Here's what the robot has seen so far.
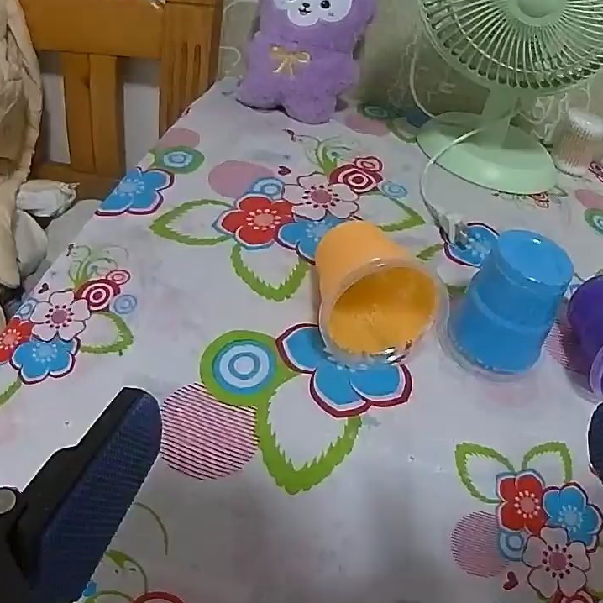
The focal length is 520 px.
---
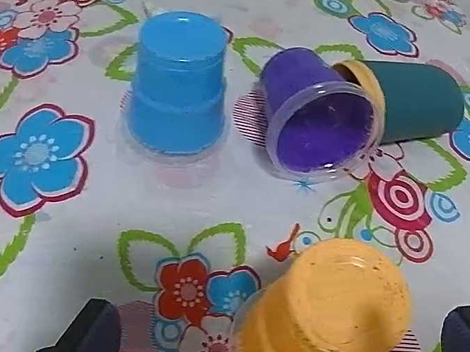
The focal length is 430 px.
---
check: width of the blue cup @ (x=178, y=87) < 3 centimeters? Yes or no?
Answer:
no
